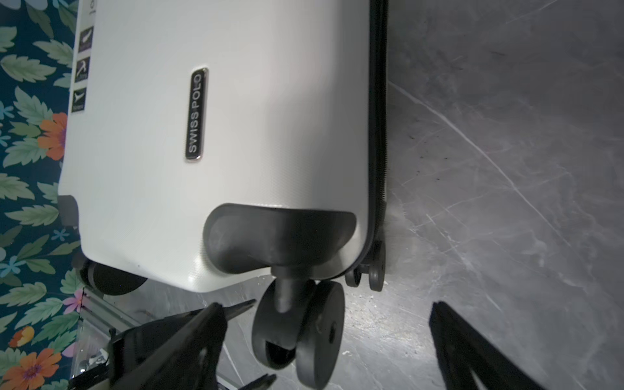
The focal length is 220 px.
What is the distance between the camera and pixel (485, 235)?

about 26.2 centimeters

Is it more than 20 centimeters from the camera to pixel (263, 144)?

no

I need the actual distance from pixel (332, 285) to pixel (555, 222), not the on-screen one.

about 26.8 centimeters

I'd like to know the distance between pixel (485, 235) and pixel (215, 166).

about 29.5 centimeters

